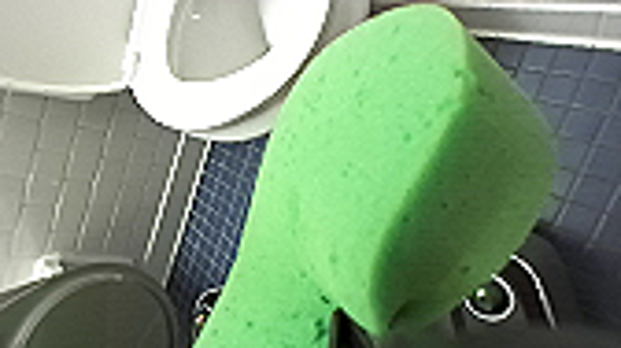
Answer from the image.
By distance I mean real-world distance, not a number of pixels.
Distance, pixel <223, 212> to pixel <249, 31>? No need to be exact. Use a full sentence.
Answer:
The real-world distance between pixel <223, 212> and pixel <249, 31> is approximately 652 millimeters.
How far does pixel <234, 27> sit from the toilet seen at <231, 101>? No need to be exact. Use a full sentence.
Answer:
The direct distance between the toilet seen at <231, 101> and pixel <234, 27> works out to 219 millimeters.
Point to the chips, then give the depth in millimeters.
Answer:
The camera can't see the chips from here.
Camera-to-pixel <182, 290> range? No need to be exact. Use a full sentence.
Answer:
The scene depth at pixel <182, 290> is 1210 millimeters.
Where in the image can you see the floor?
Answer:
<227, 209>
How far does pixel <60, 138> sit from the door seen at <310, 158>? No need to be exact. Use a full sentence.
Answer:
I don't see the door anywhere in the frame.
